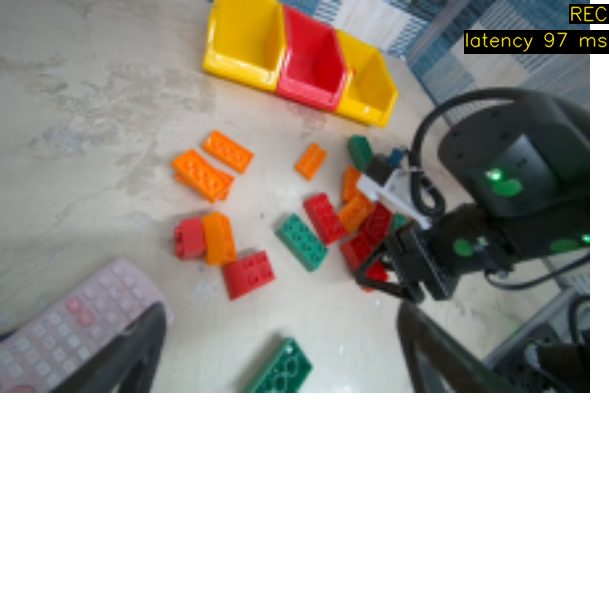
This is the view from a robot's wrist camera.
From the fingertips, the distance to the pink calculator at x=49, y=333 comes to 190 mm.
